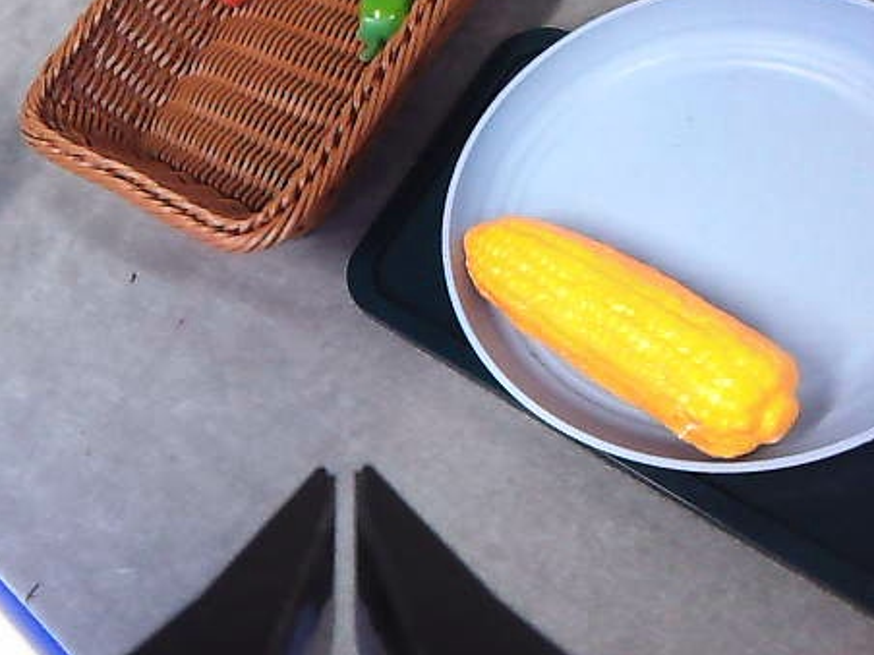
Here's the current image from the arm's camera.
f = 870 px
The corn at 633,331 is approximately 4.4 centimeters in width.
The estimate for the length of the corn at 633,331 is 13.1 centimeters.
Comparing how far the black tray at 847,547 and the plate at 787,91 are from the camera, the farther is the plate.
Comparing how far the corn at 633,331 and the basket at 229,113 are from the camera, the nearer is the corn.
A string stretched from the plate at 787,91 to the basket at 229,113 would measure 26.3 centimeters.
